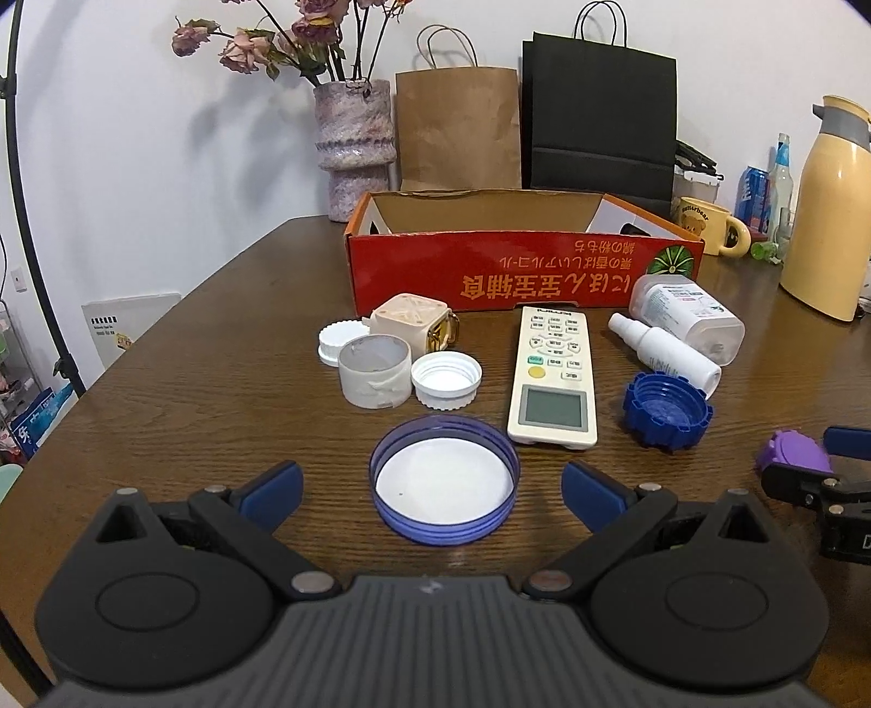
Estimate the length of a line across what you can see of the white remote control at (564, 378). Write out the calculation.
Real size ≈ 4.8 cm
Endpoints: (514, 373), (593, 382)
Size in pixels = √((593 − 514)² + (382 − 373)²) = 80 px
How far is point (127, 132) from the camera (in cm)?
62.6
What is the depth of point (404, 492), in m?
0.18
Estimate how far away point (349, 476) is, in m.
0.19
